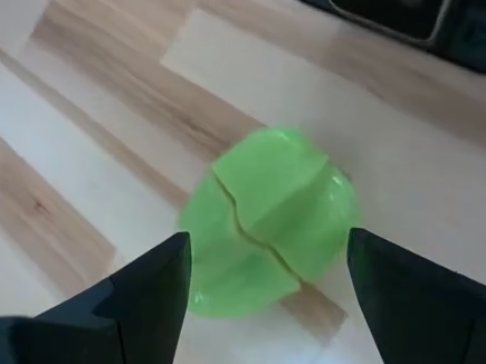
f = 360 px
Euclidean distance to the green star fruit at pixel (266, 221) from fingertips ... 8 millimeters
